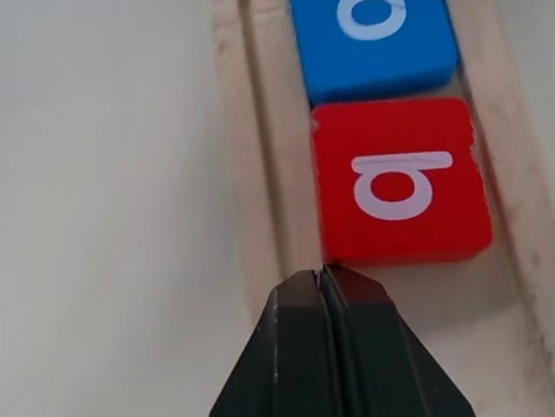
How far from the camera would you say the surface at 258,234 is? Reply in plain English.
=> The surface at 258,234 sits about 0.110 m away.
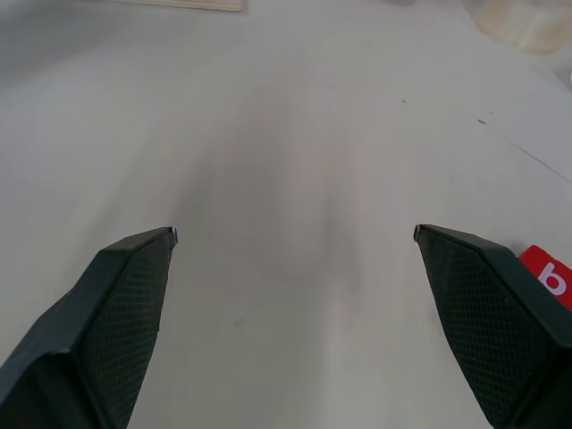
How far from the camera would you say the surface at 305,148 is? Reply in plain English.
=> The surface at 305,148 sits about 0.251 m away.
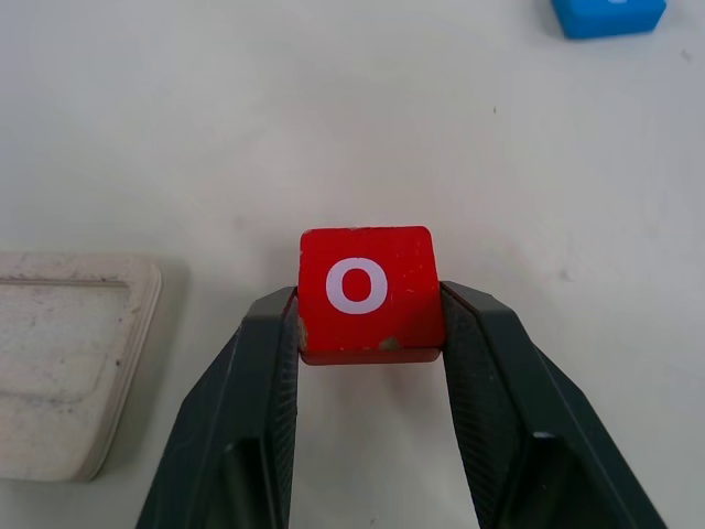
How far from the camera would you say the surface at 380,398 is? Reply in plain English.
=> The surface at 380,398 sits about 0.105 m away.
